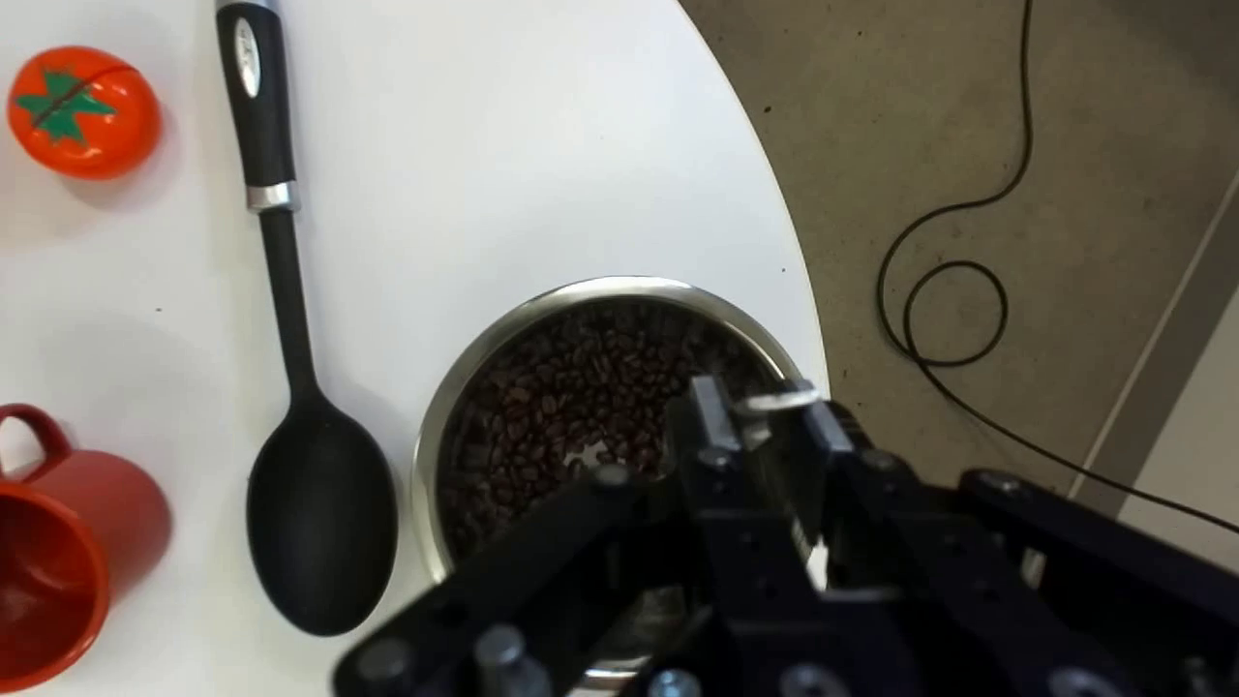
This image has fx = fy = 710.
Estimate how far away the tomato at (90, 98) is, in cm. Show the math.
True span ≈ 5.8 cm
Edges: (62, 174), (108, 53)
Apparent span = √((108 − 62)² + (174 − 53)²) = 129 px
Distance from the camera = focal length × true span / apparent span = 710 × 5.8 / 129 = 31.9 cm
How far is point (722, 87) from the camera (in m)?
0.399
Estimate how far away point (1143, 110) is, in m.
1.295
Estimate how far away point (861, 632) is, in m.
0.087
